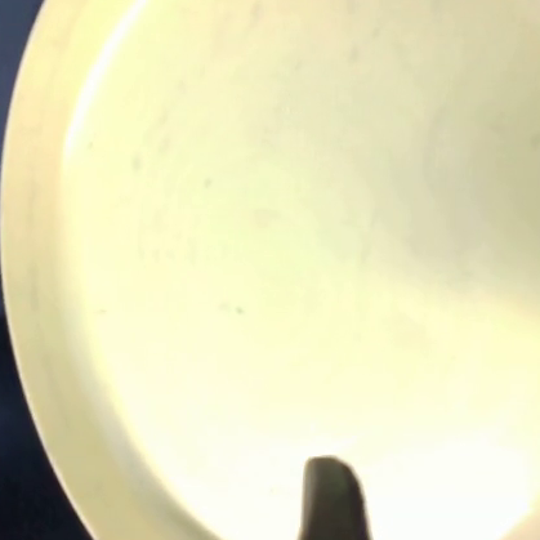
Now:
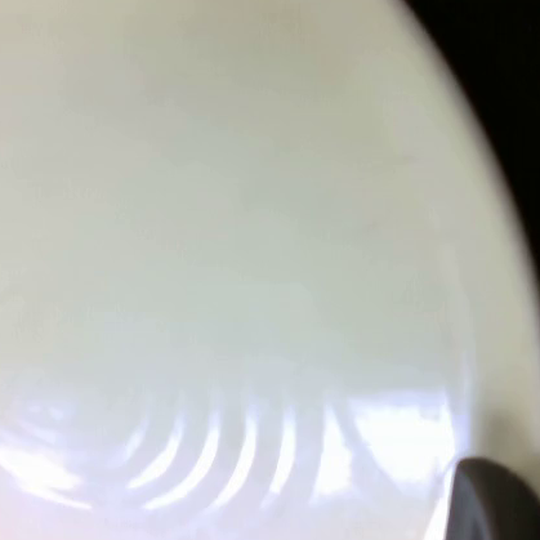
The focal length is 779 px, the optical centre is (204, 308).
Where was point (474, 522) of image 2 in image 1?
on the gripper
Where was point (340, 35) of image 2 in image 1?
out of view
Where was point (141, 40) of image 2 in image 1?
out of view
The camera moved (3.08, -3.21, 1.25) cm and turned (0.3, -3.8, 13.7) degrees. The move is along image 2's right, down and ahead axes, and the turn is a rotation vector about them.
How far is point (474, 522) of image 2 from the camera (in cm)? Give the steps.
In image 1: it moves with the camera, so can't triangulate
Depth: about 10.3 cm
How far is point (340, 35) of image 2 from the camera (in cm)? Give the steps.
In image 1: out of view, so can't triangulate
Depth: about 11.7 cm
